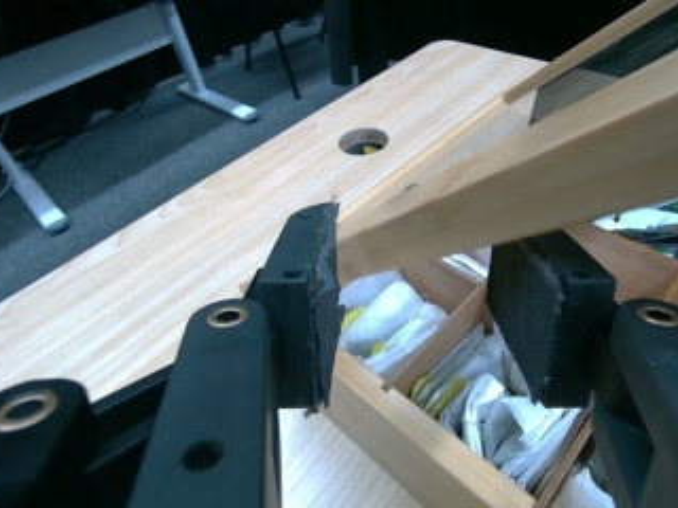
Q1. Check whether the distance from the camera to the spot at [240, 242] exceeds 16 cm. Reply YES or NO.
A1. YES

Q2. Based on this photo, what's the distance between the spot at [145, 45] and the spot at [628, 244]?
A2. Roughly 203.3 cm in a straight line.

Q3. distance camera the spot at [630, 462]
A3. 6.4 cm, roughly.

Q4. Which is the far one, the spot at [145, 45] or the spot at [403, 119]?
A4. The more distant is the spot at [145, 45].

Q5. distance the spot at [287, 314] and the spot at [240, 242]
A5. About 30.6 cm, straight-line.

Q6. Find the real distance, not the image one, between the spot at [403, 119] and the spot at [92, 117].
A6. roughly 192.9 cm

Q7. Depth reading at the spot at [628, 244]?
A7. It's about 21.9 cm away.

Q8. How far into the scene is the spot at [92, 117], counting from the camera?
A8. It's roughly 201.1 cm from the lens.

